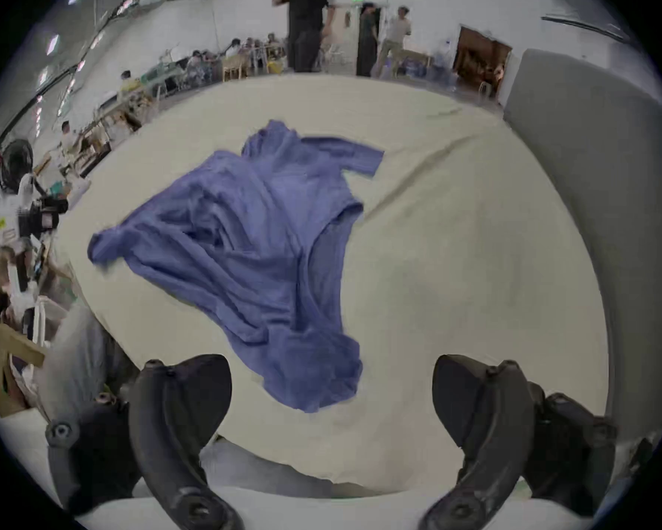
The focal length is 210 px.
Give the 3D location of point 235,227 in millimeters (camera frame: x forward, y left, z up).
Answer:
(280, 136, 53)

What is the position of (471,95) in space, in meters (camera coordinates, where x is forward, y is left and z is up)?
(3.663, -3.887, 4.612)

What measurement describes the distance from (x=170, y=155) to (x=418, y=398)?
772 millimetres

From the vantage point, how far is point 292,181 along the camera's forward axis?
0.327 meters

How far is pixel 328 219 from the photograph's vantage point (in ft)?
0.921

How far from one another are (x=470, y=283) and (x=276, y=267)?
0.253 metres

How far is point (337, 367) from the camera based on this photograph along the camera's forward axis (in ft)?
0.649

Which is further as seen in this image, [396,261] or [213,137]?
[213,137]

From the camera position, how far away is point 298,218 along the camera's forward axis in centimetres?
28.8

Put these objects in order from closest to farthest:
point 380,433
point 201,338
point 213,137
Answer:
point 380,433
point 201,338
point 213,137

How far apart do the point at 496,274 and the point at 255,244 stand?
0.342m

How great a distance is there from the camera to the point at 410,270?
0.829 ft

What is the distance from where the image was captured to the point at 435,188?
13.35 inches

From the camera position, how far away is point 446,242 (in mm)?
276

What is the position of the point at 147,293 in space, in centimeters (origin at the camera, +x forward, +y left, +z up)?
(22.9, 26.6, -4.4)

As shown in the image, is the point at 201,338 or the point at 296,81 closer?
the point at 201,338

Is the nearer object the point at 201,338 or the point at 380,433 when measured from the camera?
the point at 380,433

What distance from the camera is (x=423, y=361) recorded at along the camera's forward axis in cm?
19.6

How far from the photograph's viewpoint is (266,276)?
0.816 ft

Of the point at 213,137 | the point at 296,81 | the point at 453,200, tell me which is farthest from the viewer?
the point at 296,81

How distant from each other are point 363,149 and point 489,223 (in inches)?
10.98

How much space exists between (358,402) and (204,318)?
0.197m

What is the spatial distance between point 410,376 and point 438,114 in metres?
0.861
